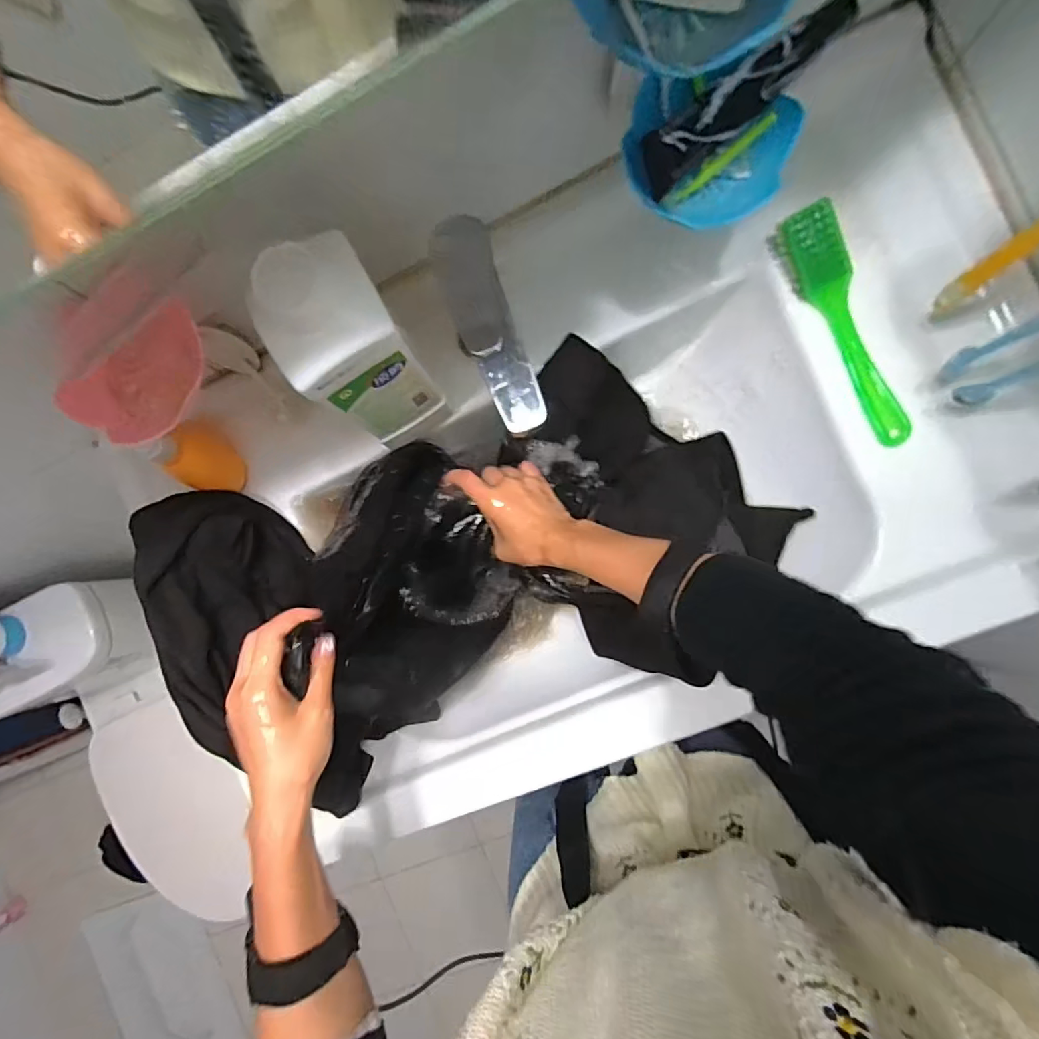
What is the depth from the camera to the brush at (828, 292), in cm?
43.6
